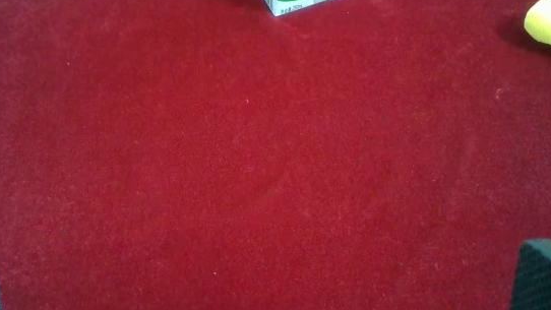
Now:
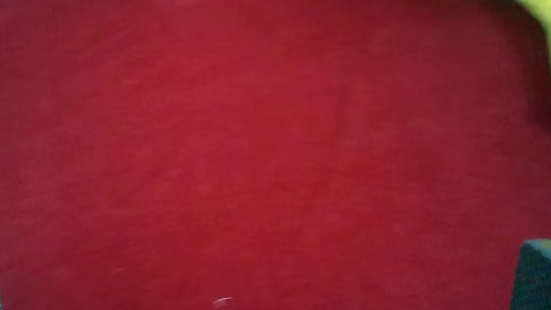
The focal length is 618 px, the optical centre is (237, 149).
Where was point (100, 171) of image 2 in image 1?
[208, 178]
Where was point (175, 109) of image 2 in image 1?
[287, 133]
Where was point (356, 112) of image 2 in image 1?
[468, 164]
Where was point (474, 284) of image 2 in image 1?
out of view
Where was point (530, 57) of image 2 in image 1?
out of view
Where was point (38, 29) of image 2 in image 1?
[168, 41]
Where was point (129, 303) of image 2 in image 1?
[220, 309]
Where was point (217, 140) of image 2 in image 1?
[324, 169]
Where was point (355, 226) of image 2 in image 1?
[456, 276]
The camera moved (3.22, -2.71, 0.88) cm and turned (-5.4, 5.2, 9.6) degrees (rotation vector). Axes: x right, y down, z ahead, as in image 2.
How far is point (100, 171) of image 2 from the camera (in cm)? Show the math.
In image 1: (208, 178)
Lens distortion: small
Without the rotation = (208, 178) rotated by (5.4, -5.2, -9.6) degrees = (152, 129)
Disparity in x = 152 - 100 = 52 px
Pixels from centre = 152 - 237 = -85 px
Depth = (focal length * move right - pixels from centre * move ahead) / disparity = (618 * 3.22 - (-85) * 0.88) / 52 = (1989.96 - (-74.8)) / 52 = 2064.76 / 52 = 39.7 cm
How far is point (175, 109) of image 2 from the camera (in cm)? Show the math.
In image 1: (287, 133)
Lens distortion: small
Without the rotation = (287, 133) rotated by (5.4, -5.2, -9.6) degrees = (223, 71)
Disparity in x = 223 - 175 = 48 px
Pixels from centre = 223 - 237 = -14 px
Depth = (focal length * move right - pixels from centre * move ahead) / disparity = (618 * 3.22 - (-14) * 0.88) / 48 = (1989.96 - (-12.32)) / 48 = 2002.28 / 48 = 41.7 cm
